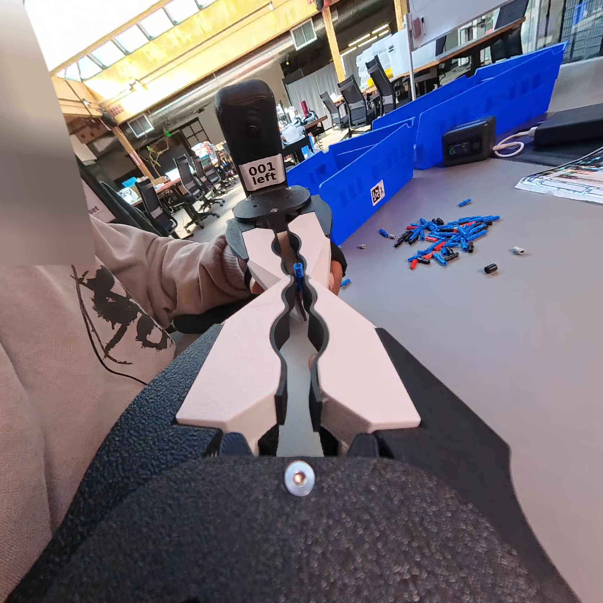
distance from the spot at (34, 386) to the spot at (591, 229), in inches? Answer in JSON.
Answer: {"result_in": 18.8}
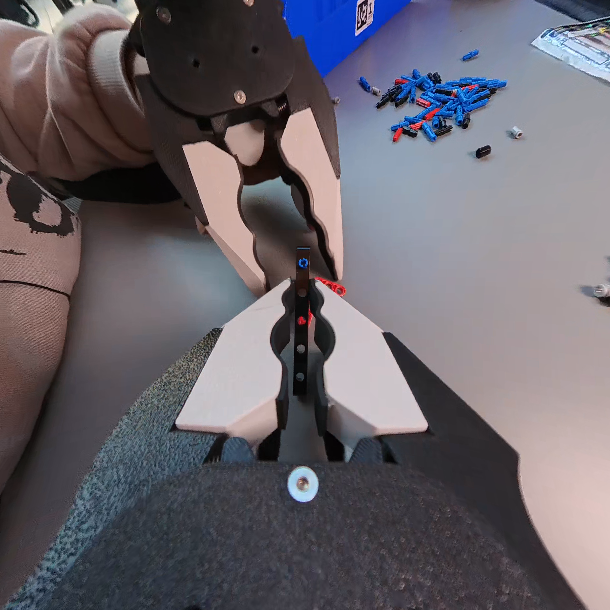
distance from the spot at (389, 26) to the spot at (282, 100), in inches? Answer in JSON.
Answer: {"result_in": 14.1}
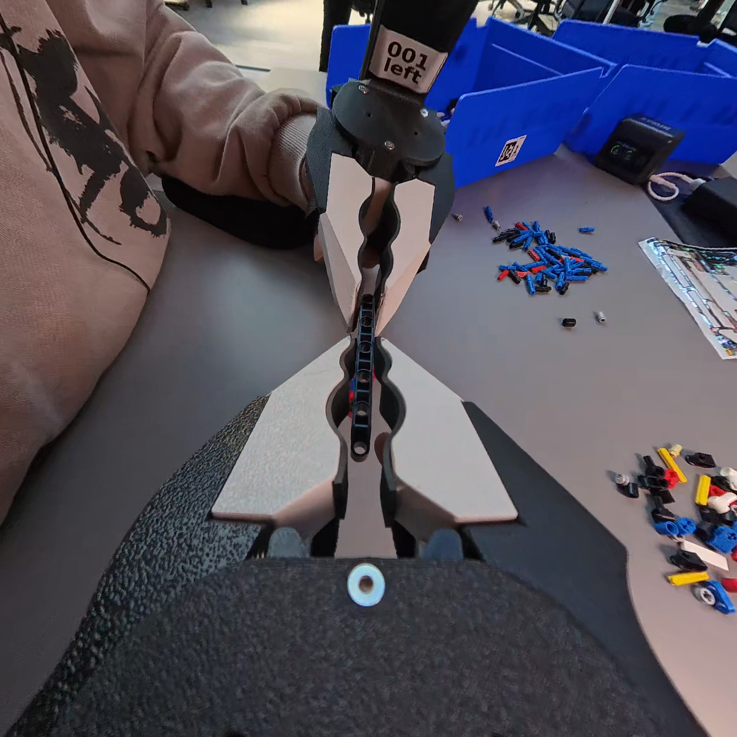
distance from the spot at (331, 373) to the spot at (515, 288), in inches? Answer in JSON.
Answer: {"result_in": 10.3}
